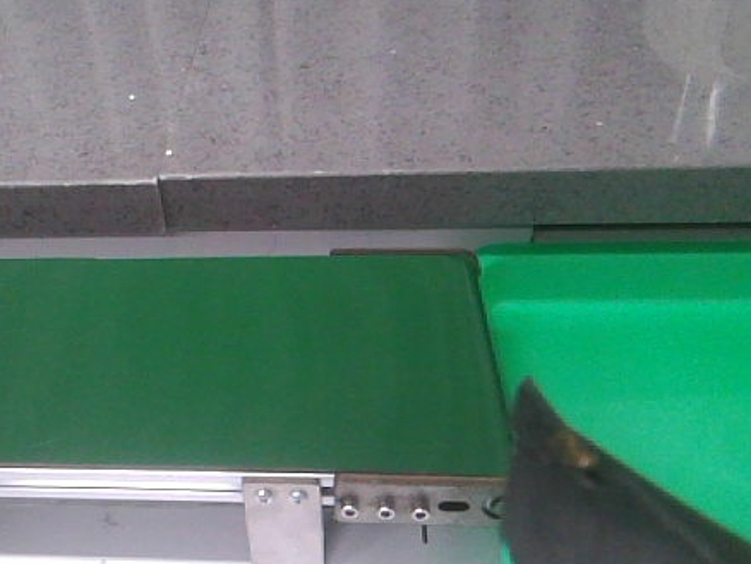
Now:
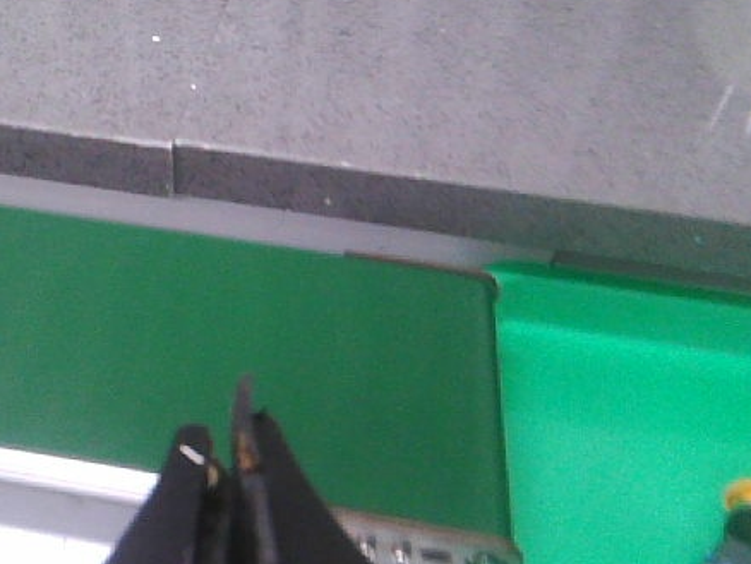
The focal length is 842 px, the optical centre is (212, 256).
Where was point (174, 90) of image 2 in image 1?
[153, 135]
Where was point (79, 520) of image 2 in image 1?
[115, 535]
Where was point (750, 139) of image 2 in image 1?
[693, 97]
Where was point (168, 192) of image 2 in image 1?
[161, 227]
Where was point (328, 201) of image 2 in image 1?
[309, 212]
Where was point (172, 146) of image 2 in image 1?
[157, 181]
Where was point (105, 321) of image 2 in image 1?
[114, 340]
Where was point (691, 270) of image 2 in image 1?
[659, 220]
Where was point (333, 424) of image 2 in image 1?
[338, 396]
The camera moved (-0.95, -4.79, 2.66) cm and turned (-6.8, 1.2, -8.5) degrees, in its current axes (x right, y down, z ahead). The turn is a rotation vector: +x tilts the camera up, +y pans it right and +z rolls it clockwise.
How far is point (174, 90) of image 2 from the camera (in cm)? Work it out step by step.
In image 1: (153, 135)
Lens distortion: small
With the camera's turn undone = (153, 135) rotated by (6.8, -1.2, 8.5) degrees = (160, 22)
Disparity in y = 22 - 90 = -68 px
Pixels from centre = 22 - 256 = -234 px
Depth = (focal length * move down - pixels from centre * move ahead) / disparity = (842 * (-4.79) - (-234) * 2.66) / (-68) = (-4033.18 - (-622.44)) / (-68) = -3410.74 / (-68) = 50.2 cm
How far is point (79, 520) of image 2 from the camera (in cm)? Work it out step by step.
In image 1: (115, 535)
Lens distortion: small
With the camera's turn undone = (115, 535) rotated by (6.8, -1.2, 8.5) degrees = (68, 411)
Disparity in y = 411 - 520 = -109 px
Pixels from centre = 411 - 256 = 155 px
Depth = (focal length * move down - pixels from centre * move ahead) / disparity = (842 * (-4.79) - 155 * 2.66) / (-109) = (-4033.18 - 412.3) / (-109) = -4445.48 / (-109) = 40.8 cm
